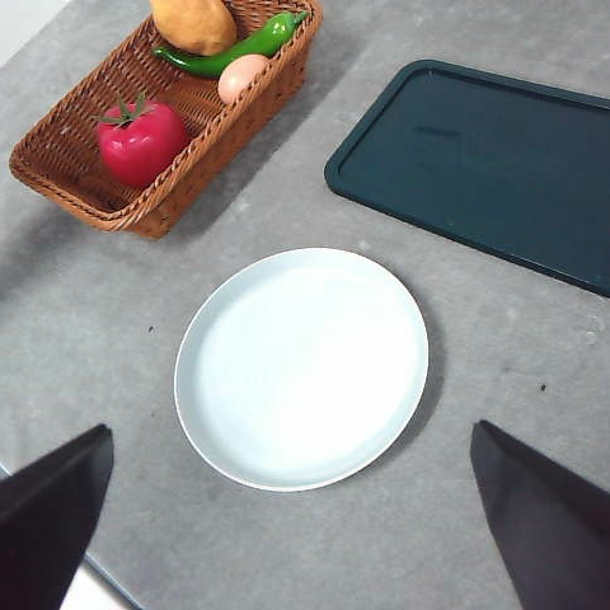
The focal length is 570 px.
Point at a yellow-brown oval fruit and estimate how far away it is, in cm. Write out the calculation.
Pixel: (198, 26)
Edges: (156, 27), (235, 27)
Size in pixels = 235 - 156 = 79 px
Actual size ≈ 7.7 cm
Depth = focal length · actual size / size in pixels = 570 · 7.7 / 79 = 55.6 cm
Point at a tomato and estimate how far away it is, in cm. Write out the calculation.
Pixel: (142, 134)
Edges: (107, 166), (167, 106)
Size in pixels = √((167 - 107)² + (166 - 106)²) = 85 px
Actual size ≈ 7.6 cm
Depth = focal length · actual size / size in pixels = 570 · 7.6 / 85 = 51.0 cm
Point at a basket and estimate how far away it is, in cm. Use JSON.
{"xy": [57, 159], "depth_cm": 57.3}
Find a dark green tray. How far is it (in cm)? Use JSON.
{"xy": [563, 183], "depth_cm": 43.0}
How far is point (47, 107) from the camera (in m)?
0.685
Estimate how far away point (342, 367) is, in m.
0.405
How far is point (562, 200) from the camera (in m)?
0.423
